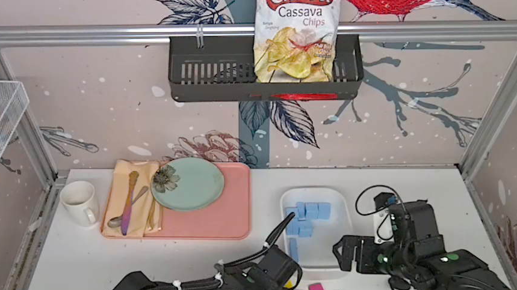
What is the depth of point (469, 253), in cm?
62.7
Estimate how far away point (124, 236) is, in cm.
107.1
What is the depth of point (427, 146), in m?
1.217
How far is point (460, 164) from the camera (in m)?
1.253
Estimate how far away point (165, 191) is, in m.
1.164
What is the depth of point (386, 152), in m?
1.217
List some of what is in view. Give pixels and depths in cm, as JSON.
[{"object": "purple handled spoon", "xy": [125, 221], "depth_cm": 110.6}]
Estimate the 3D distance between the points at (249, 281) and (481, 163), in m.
0.861
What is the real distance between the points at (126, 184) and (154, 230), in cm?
18.6
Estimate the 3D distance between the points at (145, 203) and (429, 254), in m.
0.716
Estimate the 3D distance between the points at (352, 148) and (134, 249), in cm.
64.9
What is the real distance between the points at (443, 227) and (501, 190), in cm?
18.5
